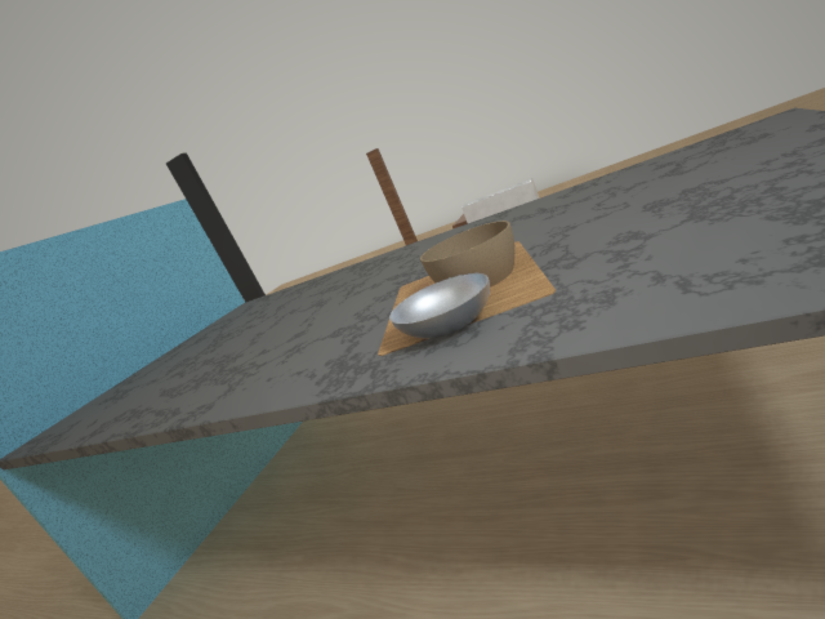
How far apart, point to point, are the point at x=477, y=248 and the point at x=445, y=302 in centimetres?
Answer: ~10 centimetres
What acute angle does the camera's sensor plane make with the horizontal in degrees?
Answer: ~73°
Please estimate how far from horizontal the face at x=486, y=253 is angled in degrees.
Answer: ~84°
